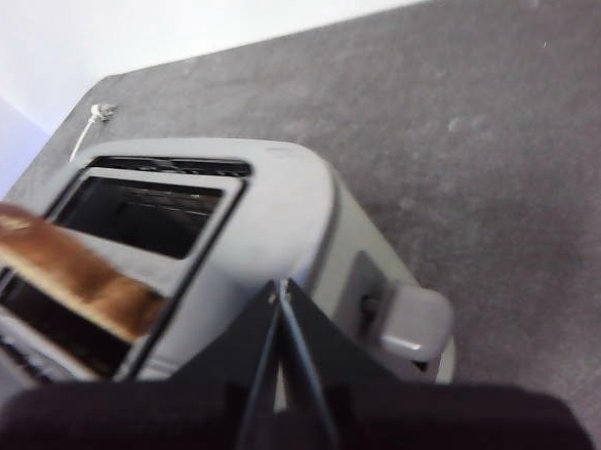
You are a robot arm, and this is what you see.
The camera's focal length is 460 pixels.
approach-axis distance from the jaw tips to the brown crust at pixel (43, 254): 60 mm
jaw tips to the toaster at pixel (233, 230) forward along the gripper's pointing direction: 70 mm
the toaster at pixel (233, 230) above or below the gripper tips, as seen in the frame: above
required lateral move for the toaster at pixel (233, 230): left
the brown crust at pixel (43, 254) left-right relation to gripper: left
